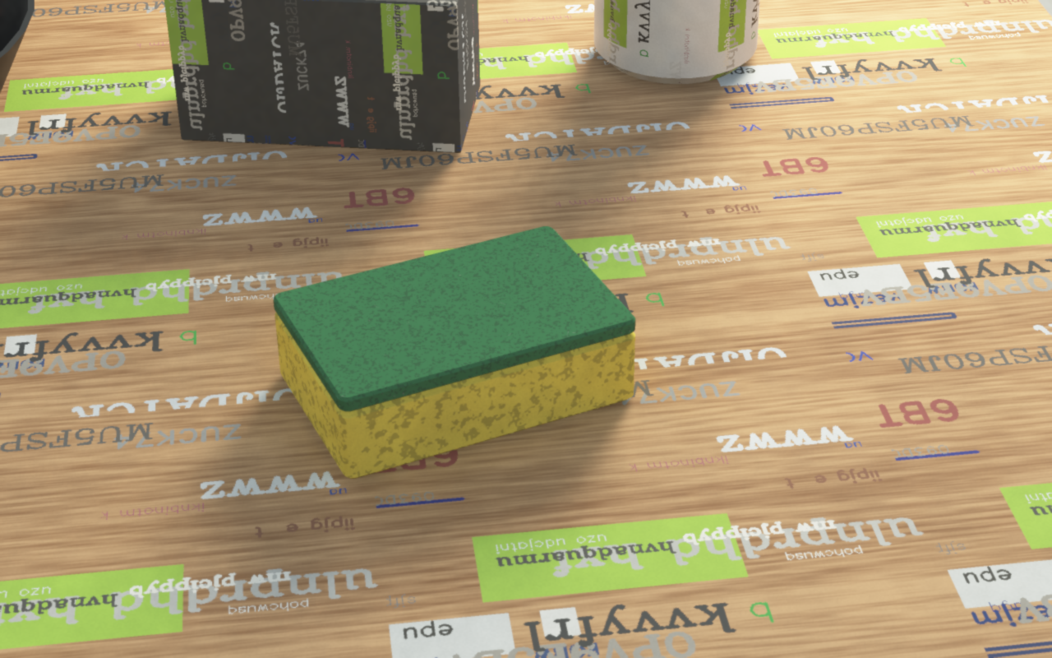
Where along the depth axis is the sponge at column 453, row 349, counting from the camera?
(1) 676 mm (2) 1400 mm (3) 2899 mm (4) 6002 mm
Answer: (1)
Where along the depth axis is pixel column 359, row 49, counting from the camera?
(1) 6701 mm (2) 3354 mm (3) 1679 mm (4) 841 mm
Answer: (4)
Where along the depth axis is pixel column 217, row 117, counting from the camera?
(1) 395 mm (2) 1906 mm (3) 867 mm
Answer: (3)
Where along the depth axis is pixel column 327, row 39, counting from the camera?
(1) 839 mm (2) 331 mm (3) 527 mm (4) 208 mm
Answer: (1)
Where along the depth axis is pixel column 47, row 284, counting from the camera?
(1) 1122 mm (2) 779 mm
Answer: (2)
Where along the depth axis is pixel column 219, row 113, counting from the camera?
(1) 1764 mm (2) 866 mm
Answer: (2)
